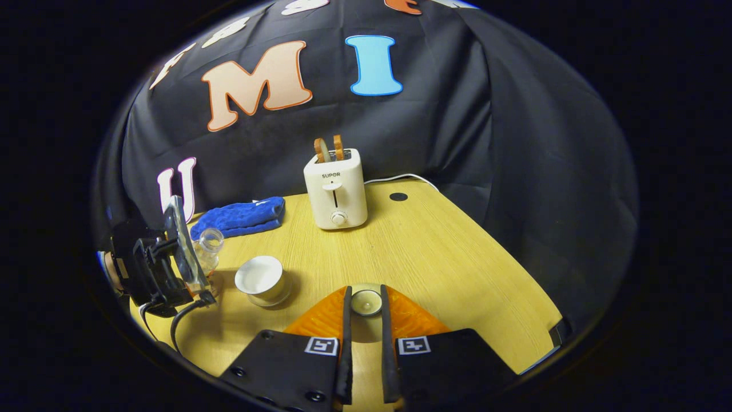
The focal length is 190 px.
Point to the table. (x=457, y=269)
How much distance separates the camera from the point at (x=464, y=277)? It's roughly 25.4 centimeters from the lens.
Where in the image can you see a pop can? This image doesn't seem to have a pop can in it.
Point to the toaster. (x=335, y=189)
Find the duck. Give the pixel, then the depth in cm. I'd need a view that shows the duck, and this one doesn't.
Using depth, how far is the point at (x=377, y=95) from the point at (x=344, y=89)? I get 11.0 centimeters.
